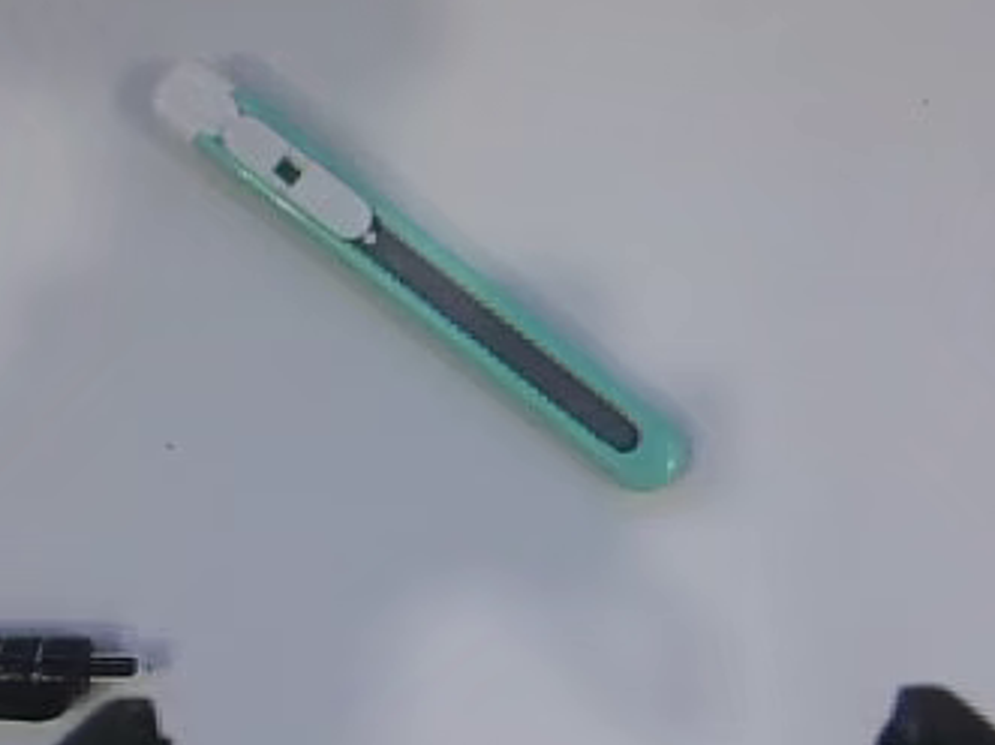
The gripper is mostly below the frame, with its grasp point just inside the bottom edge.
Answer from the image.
1. how much to nudge the hand left or right for the green utility knife at (518, 349)
right 0.004 metres
2. How much distance separates the camera from the green utility knife at (518, 349)?
about 0.292 metres
